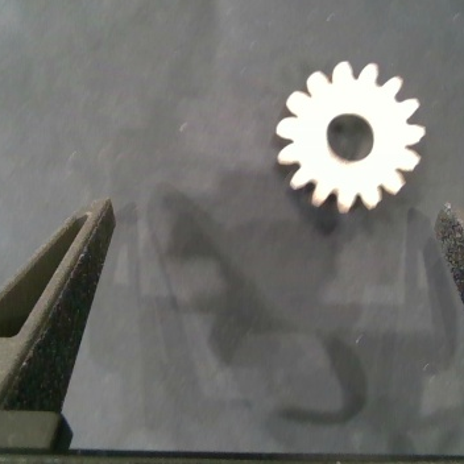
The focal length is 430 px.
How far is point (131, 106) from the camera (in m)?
0.147
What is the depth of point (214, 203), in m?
0.150
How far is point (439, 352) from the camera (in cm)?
15.6
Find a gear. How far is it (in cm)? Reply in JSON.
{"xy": [349, 95], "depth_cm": 12.3}
